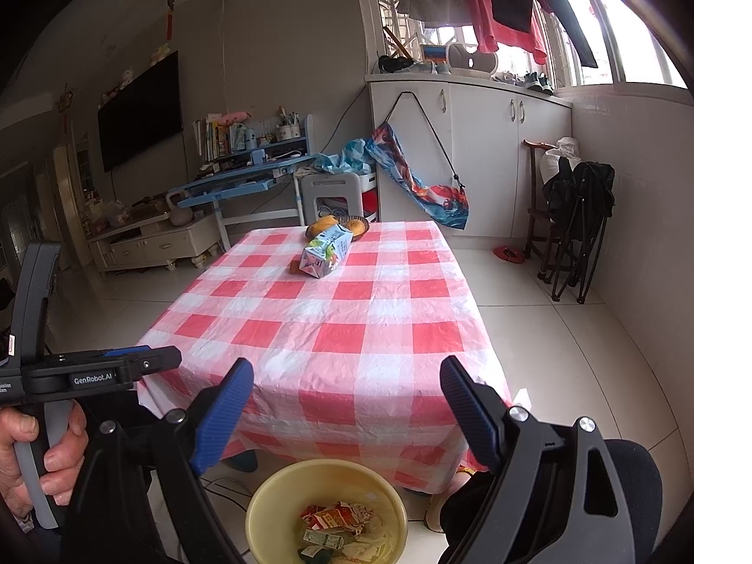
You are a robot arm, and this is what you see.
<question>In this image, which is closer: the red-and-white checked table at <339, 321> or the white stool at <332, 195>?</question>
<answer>The red-and-white checked table.</answer>
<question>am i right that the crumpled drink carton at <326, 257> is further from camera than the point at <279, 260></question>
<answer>No</answer>
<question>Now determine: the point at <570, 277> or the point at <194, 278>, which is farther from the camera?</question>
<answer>Looks like the point at <194, 278>.</answer>
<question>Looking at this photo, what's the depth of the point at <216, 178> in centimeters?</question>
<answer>Around 110.7 cm.</answer>
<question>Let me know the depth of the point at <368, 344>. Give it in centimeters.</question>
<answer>Roughly 29.6 cm from the viewpoint.</answer>
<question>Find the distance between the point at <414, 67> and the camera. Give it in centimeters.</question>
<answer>Close to 100.6 cm.</answer>
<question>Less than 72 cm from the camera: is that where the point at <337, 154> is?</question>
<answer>No</answer>
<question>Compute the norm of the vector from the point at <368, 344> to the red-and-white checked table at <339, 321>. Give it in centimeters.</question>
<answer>Looks like 5.8 cm.</answer>
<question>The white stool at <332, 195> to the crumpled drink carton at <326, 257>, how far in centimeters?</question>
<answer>~101.9 cm</answer>
